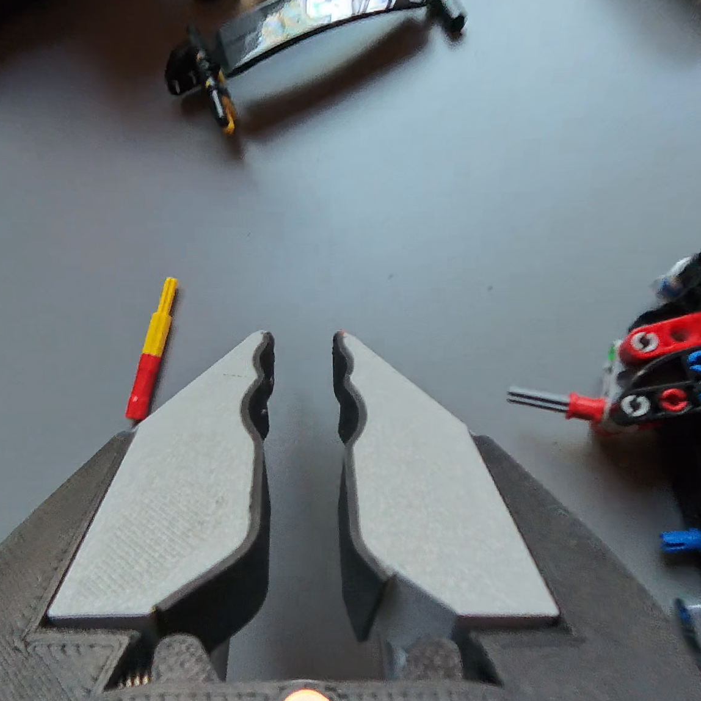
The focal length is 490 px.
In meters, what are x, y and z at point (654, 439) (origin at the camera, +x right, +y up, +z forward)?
(0.082, -0.026, 0.143)

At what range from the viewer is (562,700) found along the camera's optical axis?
5.5cm

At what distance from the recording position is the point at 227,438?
0.091 meters

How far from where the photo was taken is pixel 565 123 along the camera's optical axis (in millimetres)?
182

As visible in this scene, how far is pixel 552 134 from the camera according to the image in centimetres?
18.2

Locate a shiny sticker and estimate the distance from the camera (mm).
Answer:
(315, 8), 194 mm

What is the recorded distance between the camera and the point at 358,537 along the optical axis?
0.238 feet

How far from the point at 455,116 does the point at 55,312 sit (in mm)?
175

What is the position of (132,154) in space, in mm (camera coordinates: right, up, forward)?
(-99, 86, 217)

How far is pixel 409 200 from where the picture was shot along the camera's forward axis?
183 mm

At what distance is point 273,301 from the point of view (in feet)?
0.588

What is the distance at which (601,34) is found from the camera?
192 mm
